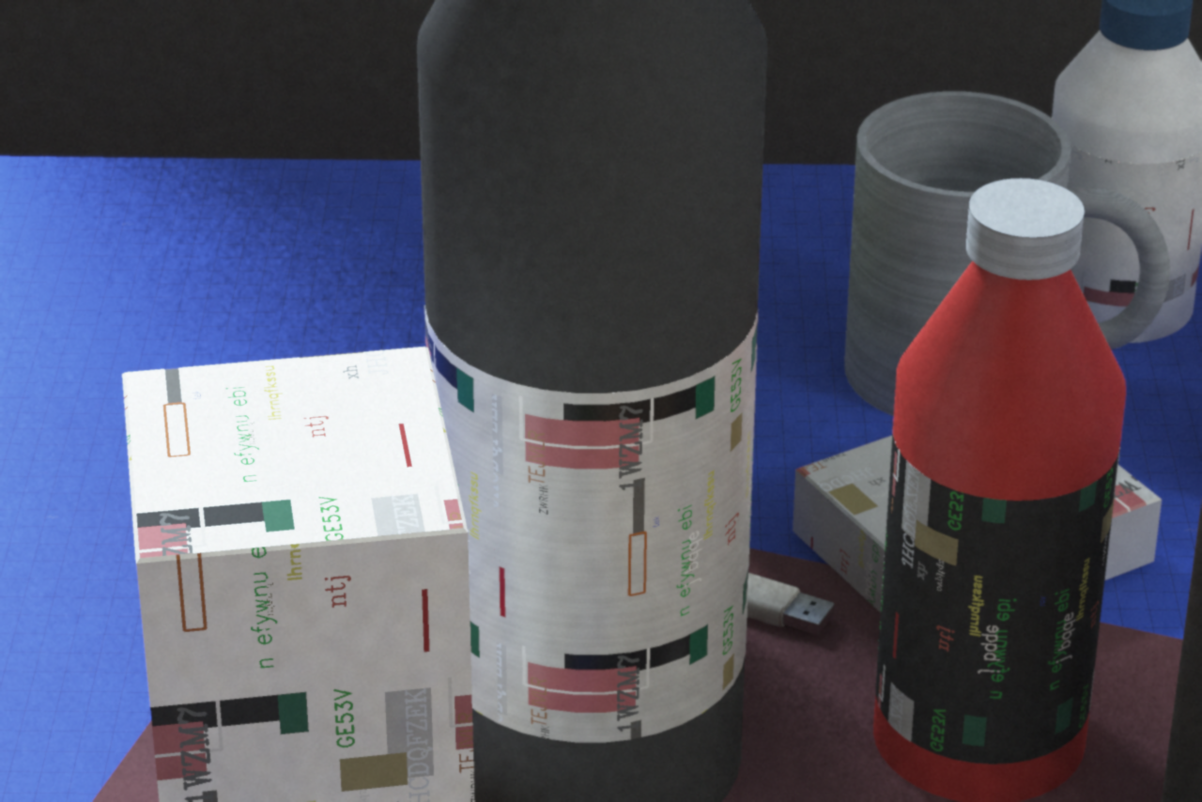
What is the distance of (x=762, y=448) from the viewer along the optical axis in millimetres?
1069

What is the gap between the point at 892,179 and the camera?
3.406 ft

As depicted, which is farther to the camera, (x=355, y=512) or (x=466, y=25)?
(x=466, y=25)

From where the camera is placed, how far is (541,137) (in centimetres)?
77.5

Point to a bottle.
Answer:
(1137, 150)

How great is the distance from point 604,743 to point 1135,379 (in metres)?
0.31

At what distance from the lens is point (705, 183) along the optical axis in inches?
31.19

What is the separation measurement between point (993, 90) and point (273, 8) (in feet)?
1.02

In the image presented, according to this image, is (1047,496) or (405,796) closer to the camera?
(405,796)

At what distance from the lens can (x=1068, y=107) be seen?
3.573 feet

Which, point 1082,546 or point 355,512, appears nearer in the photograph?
point 355,512

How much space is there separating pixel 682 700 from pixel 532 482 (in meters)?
0.09

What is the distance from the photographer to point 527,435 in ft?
2.71

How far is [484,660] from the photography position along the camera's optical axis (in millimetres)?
877

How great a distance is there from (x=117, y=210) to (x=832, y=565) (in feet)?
1.10

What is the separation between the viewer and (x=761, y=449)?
1069 mm

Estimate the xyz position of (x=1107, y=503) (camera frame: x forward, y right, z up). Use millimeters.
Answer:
(879, 138, -28)

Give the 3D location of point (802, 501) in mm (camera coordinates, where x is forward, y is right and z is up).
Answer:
(1015, 64, -32)
